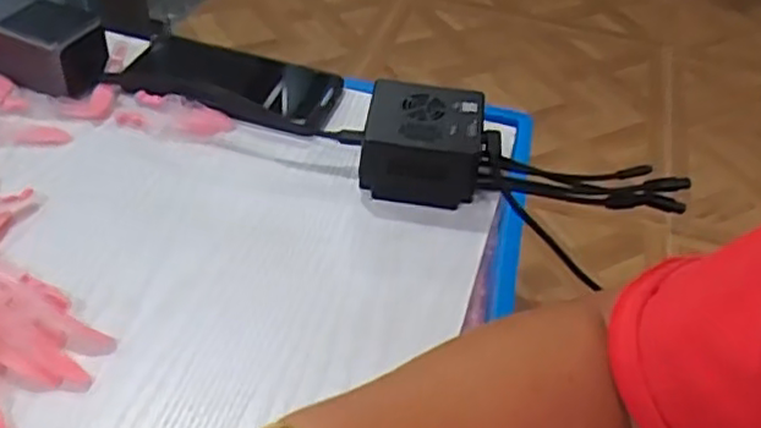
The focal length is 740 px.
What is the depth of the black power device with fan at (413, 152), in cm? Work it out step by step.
Endpoints: (430, 85), (413, 204)
Real size ≈ 8.1 cm
Size in the image = sqrt((430 - 413)^2 + (204 - 85)^2) = 120 px
Distance = focal length * real size / size in the image = 740 * 8.1 / 120 = 50.0 cm
